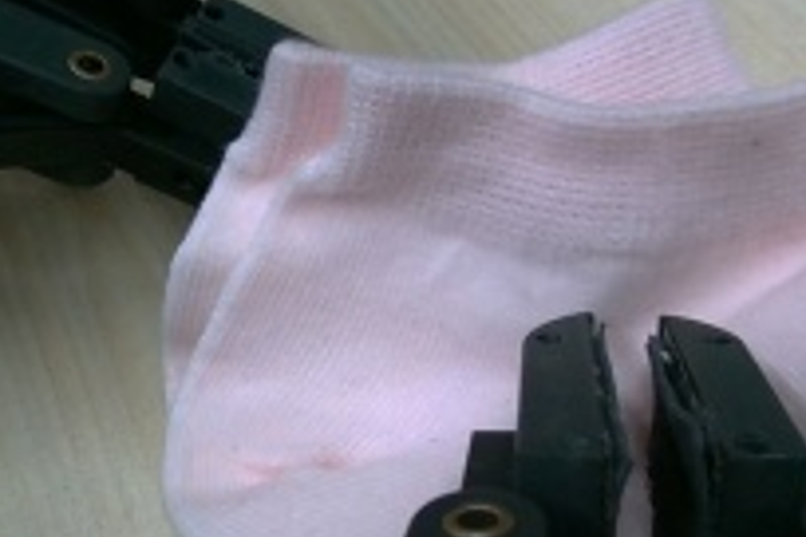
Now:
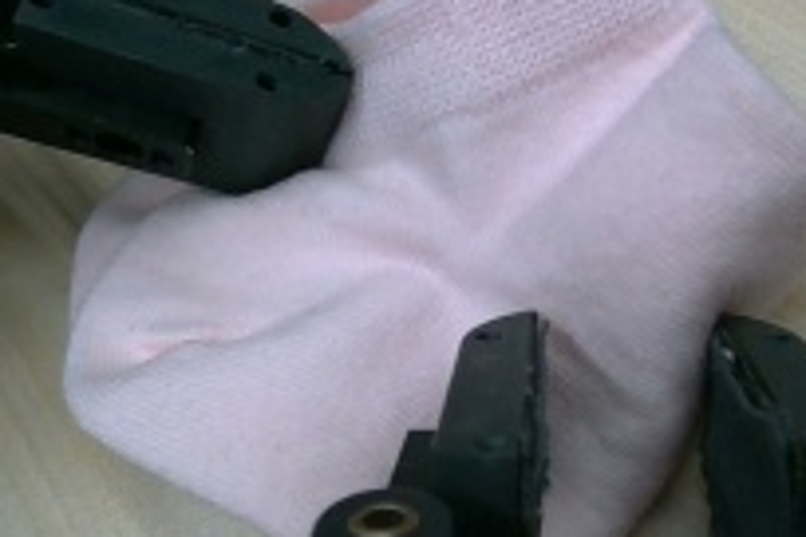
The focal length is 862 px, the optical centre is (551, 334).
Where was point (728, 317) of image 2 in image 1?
on the gripper
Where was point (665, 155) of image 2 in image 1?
[801, 342]
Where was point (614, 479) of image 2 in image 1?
out of view
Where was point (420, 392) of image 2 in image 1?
hidden
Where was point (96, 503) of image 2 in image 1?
out of view
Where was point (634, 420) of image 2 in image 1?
out of view
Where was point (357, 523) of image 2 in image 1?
on the gripper
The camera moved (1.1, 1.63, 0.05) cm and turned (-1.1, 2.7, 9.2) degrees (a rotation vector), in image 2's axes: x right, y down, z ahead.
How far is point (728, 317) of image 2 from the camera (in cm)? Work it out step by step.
Same point in image 1: it moves with the camera, so can't triangulate
Depth by eye: about 9.2 cm
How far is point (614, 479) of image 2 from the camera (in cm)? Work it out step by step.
Same point in image 1: out of view, so can't triangulate
Depth by eye: about 9.4 cm
